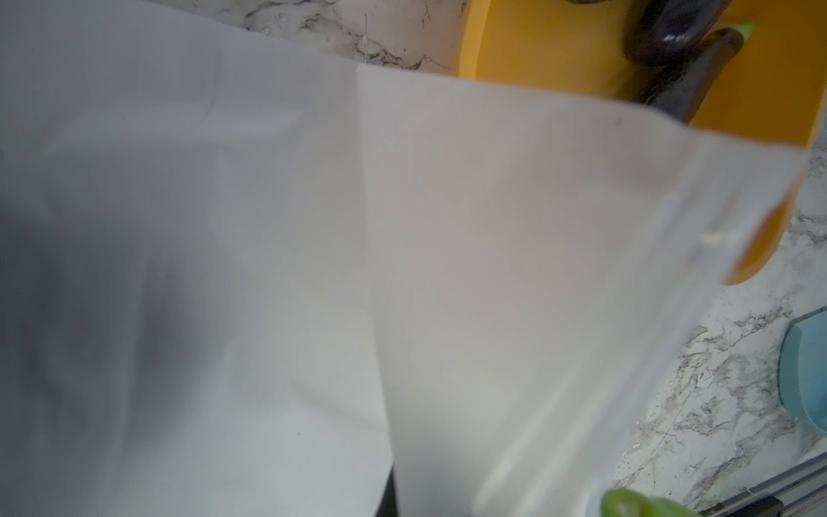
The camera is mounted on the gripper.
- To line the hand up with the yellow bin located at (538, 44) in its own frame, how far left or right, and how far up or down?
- 8.5 cm to the right; 12.5 cm up
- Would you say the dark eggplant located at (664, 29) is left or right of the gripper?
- right
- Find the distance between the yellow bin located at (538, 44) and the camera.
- 20.4 cm
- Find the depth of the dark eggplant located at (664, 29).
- 19.8 cm
